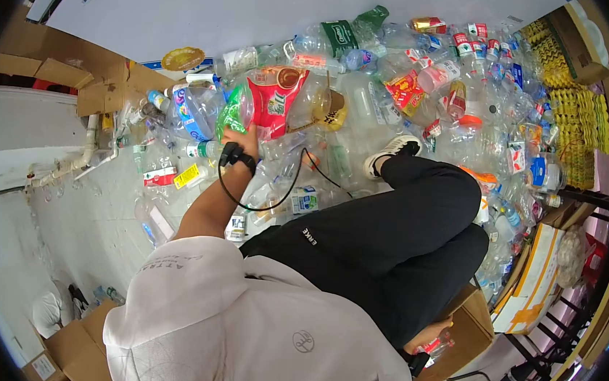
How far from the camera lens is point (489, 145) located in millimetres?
588

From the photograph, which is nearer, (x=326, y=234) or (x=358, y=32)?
(x=326, y=234)

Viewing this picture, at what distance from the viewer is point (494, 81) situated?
0.61 m

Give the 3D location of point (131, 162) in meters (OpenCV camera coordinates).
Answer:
(-0.878, -0.138, 0.875)

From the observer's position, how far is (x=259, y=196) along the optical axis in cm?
80.8

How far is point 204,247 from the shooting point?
182 mm

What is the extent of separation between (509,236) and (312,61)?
3.824 ft

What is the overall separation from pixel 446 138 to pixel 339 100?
1.387ft

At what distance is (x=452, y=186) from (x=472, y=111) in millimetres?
538

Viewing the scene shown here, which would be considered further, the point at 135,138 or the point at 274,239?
the point at 135,138

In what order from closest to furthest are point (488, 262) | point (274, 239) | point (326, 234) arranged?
1. point (326, 234)
2. point (274, 239)
3. point (488, 262)

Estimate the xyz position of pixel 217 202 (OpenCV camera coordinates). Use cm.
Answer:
(-15.1, 2.2, 36.9)

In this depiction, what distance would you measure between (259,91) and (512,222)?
3.885 feet

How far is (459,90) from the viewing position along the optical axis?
1.915 ft

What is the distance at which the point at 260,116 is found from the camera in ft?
1.97

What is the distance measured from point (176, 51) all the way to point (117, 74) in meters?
0.66

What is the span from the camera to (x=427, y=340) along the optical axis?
39.1 cm

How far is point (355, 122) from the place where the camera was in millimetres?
714

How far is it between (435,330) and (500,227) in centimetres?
74.4

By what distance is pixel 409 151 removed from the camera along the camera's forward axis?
0.69 meters

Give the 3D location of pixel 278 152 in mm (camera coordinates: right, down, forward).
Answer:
(-91, -131, 769)

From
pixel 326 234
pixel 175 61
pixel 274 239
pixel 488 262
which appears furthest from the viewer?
pixel 488 262
